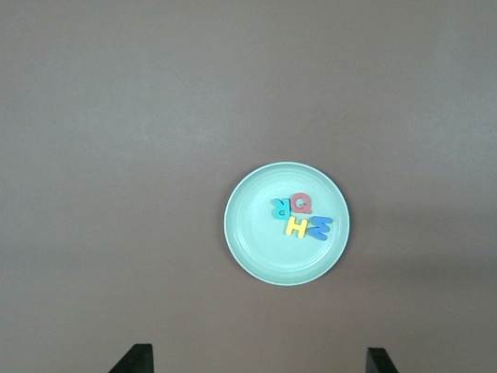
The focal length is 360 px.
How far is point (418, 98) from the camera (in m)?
0.563
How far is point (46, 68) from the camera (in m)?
0.563
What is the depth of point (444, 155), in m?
0.578
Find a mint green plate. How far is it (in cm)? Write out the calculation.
Location: (276, 257)
Endpoints: (224, 223), (348, 223)
Span in the image = 348 − 224 = 124 px
Actual span ≈ 19.8 cm
Distance from the camera = focal length × actual span ÷ span in the image = 360 × 19.8 ÷ 124 = 57.5 cm
